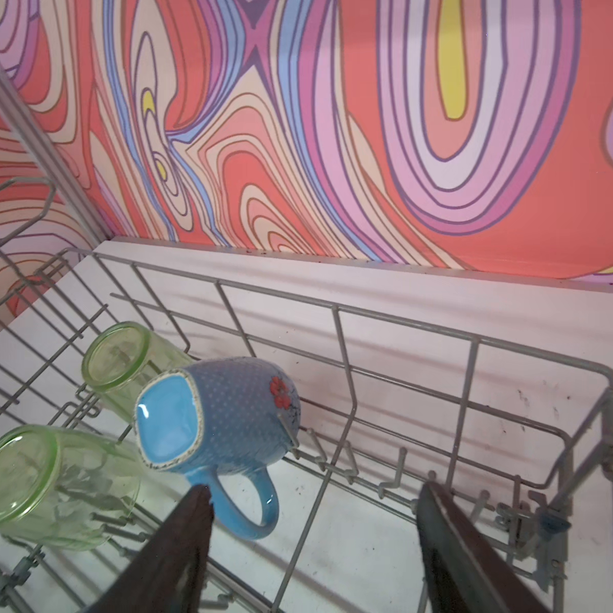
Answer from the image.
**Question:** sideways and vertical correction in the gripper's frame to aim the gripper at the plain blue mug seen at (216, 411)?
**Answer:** left 5.0 centimeters and down 5.2 centimeters

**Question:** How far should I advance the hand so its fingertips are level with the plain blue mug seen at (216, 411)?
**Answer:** 8.9 centimeters

